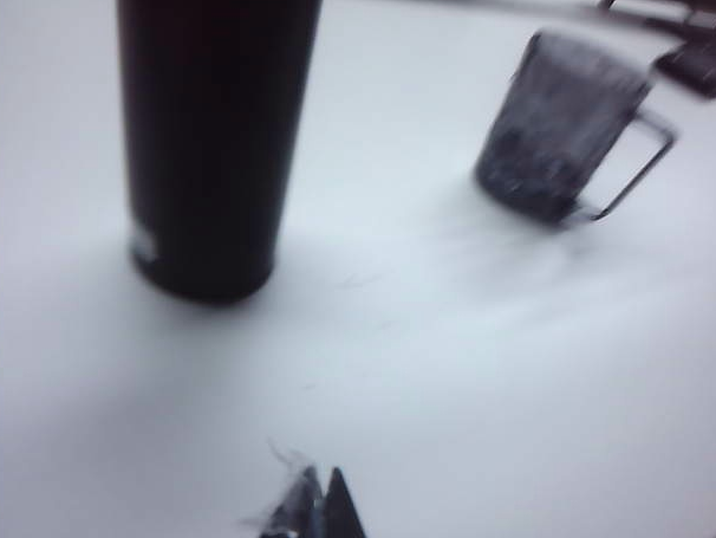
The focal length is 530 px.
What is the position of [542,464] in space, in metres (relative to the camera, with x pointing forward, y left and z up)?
(0.219, -0.076, -0.080)

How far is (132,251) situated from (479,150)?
26.8cm

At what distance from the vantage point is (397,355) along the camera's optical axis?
241mm

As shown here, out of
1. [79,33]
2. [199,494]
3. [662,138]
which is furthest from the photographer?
[662,138]

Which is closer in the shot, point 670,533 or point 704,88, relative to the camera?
point 670,533

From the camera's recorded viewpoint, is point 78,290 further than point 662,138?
No

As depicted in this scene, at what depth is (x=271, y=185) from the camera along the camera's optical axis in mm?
223

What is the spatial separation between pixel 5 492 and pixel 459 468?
152 millimetres

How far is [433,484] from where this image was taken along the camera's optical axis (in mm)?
200

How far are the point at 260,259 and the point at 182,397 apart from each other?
0.07 m

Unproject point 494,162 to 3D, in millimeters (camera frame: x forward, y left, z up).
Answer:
(344, -88, 69)

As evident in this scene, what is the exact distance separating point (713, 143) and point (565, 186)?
0.35 meters

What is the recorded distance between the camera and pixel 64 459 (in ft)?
0.57

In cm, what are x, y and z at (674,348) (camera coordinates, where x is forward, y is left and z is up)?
(29.6, -17.6, -4.4)

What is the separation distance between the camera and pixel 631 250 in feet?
1.19

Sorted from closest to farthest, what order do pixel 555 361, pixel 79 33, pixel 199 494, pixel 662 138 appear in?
pixel 199 494, pixel 555 361, pixel 79 33, pixel 662 138

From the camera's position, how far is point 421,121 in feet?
1.39

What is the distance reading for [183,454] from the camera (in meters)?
0.18

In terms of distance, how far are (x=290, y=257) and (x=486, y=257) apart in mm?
118

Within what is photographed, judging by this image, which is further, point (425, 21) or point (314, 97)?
point (425, 21)

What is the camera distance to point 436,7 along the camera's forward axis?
2.168 ft

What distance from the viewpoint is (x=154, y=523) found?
16.7cm

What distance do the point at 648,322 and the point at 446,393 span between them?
0.496 ft
